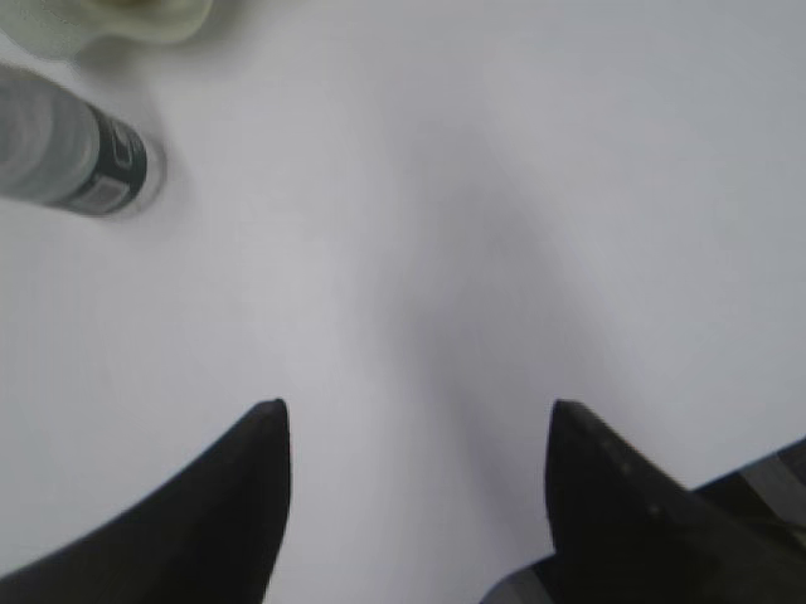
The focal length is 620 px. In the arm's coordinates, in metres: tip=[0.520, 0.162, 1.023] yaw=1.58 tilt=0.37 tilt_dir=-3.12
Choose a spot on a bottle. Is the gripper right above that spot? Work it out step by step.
Bottle: at (71, 157)
Where the gripper would land: (412, 339)
Offset right in the picture ≈ -0.151 m
Offset up in the picture ≈ 0.088 m
Picture right, in the arm's axes = (cos(yaw), sin(yaw)) = (cos(1.58), sin(1.58)) = (-0.009, 1.000)
Picture up, in the arm's axes = (-sin(yaw), cos(yaw)) = (-1.000, -0.009)
Move = offset right * picture right + offset up * picture up = -0.151 * (-0.009, 1.000) + 0.088 * (-1.000, -0.009) = (-0.087, -0.152) m
New position = tip + move = (0.520, 0.162) + (-0.087, -0.152) = (0.433, 0.010) m
Distance to move = sqrt((-0.087)^2 + (-0.152)^2) = 0.175 m
Lined up (within 0.02 m)? 0.175 >= 0.02, so no
